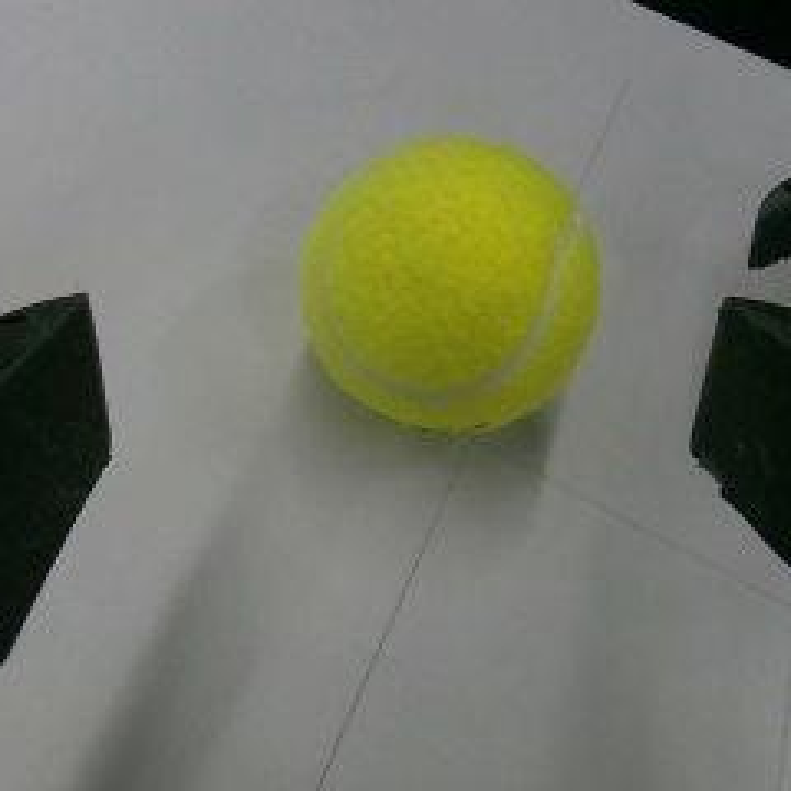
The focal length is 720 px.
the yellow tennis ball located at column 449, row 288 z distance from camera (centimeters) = 13.5
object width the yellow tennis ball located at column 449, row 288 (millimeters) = 62
